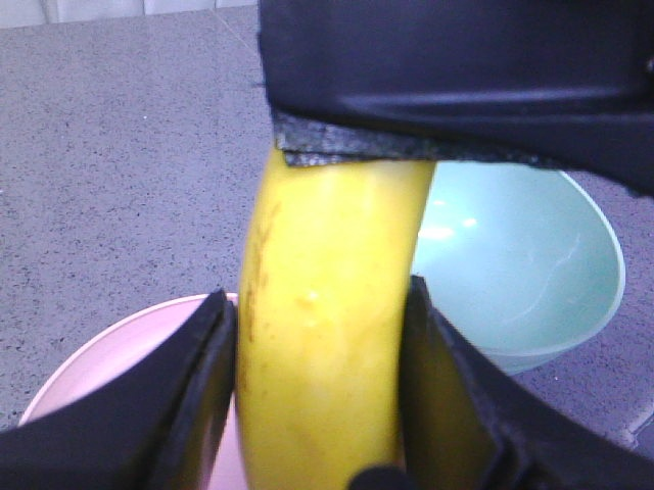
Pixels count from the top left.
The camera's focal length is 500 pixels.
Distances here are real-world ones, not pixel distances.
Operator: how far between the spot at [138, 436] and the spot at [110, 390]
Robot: roughly 1.5 cm
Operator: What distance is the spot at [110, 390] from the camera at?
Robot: roughly 7.7 cm
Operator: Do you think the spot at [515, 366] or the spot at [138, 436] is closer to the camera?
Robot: the spot at [138, 436]
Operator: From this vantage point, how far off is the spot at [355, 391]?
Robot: roughly 10.2 cm
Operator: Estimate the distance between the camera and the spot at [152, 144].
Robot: roughly 44.5 cm
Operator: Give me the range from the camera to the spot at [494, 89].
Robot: roughly 7.1 cm
